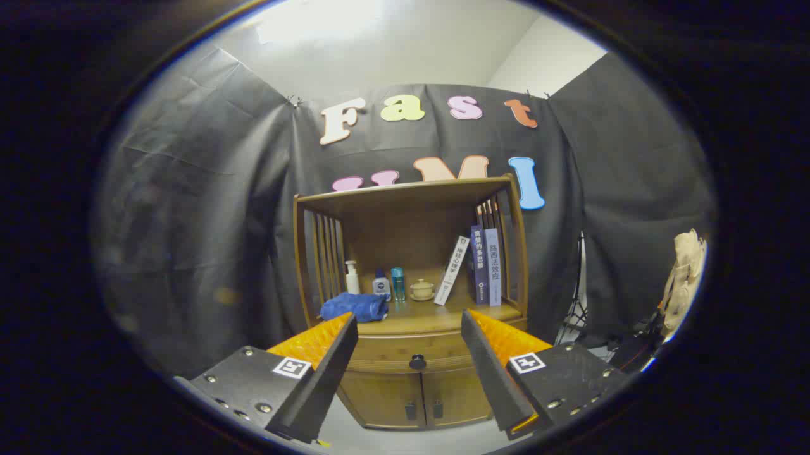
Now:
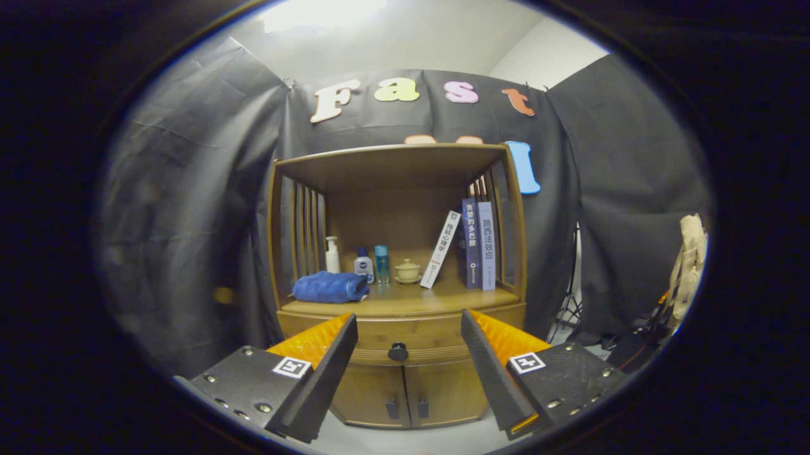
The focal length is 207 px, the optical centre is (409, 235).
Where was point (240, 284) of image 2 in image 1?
[264, 304]
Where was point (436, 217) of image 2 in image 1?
[446, 237]
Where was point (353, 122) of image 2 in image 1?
[362, 144]
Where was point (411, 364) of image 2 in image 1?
[428, 371]
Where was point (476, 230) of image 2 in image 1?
[484, 254]
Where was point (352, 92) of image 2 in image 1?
[358, 112]
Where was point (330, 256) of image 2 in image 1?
[350, 278]
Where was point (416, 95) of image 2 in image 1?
[422, 113]
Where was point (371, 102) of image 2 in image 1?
[378, 122]
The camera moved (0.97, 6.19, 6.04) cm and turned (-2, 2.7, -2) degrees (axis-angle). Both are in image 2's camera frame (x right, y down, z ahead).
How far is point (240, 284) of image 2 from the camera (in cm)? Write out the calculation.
Match in image 1: (264, 304)
Lens distortion: too large to triangulate
Depth by eye ≈ 59.2 cm
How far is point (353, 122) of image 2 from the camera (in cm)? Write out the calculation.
Match in image 1: (362, 144)
Lens distortion: too large to triangulate
Depth by eye ≈ 80.0 cm
